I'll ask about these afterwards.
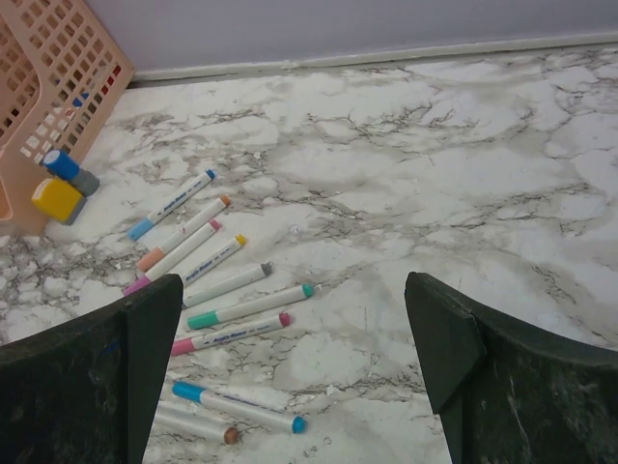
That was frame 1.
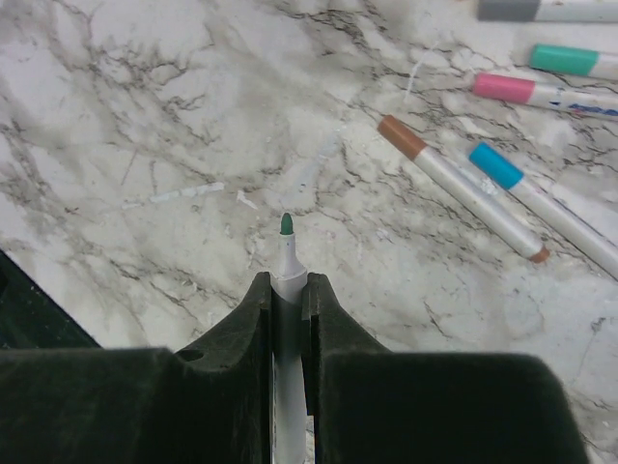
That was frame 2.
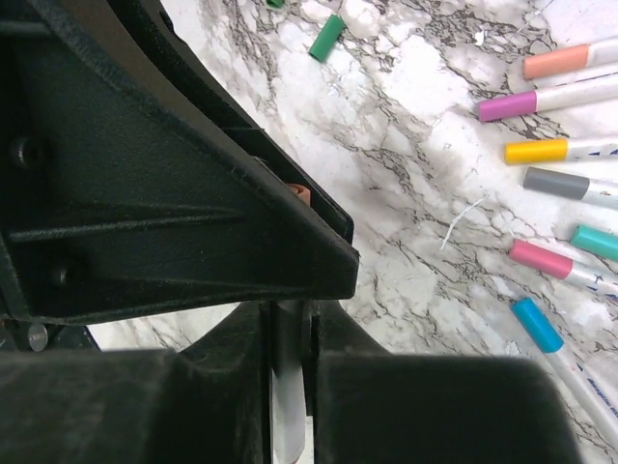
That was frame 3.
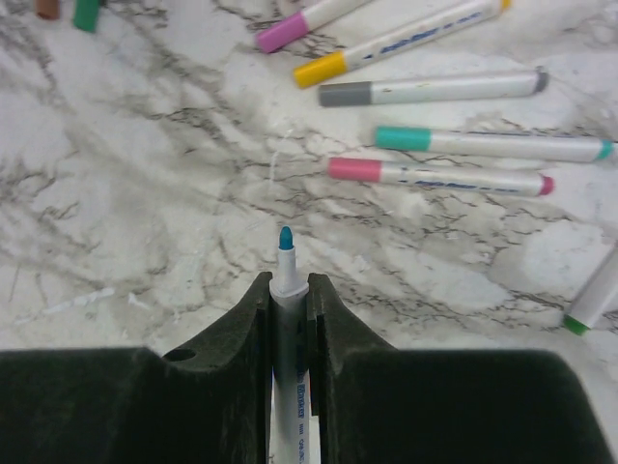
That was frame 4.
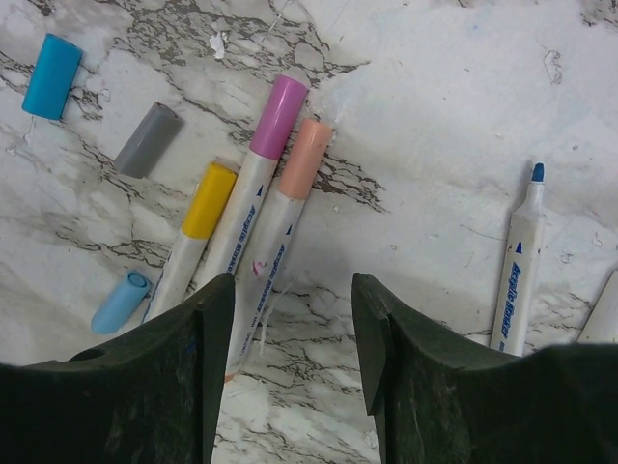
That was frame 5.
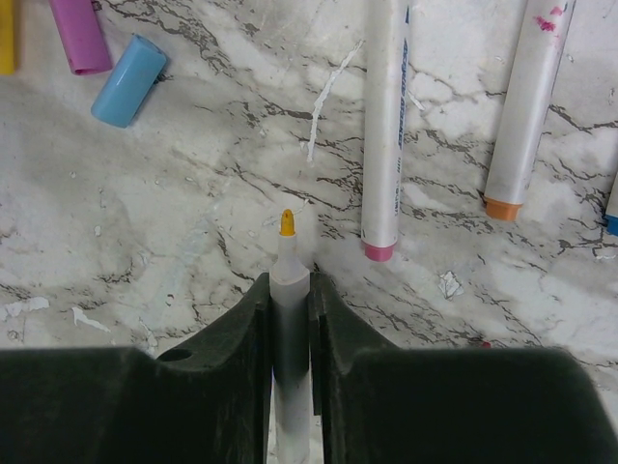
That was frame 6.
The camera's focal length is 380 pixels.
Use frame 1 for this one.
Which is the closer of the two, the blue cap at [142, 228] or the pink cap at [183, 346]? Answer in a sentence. Between the blue cap at [142, 228] and the pink cap at [183, 346], the lens is nearest to the pink cap.
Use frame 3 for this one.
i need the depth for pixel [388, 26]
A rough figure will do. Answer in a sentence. The distance from the camera to pixel [388, 26] is 10 inches.
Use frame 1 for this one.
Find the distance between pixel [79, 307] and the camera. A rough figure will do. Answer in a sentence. Pixel [79, 307] has a depth from the camera of 16 inches.
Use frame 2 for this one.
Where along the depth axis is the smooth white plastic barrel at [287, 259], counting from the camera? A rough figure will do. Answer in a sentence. In camera coordinates, the smooth white plastic barrel at [287, 259] has a depth of 6 inches.
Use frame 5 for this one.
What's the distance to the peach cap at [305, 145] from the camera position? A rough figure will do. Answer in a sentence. The scene depth at the peach cap at [305, 145] is 6 inches.
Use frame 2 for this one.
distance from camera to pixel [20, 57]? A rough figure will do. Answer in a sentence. Seen from the camera, pixel [20, 57] lies at a depth of 12 inches.
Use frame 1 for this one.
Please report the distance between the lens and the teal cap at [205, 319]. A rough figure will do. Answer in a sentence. The teal cap at [205, 319] is at a depth of 14 inches.
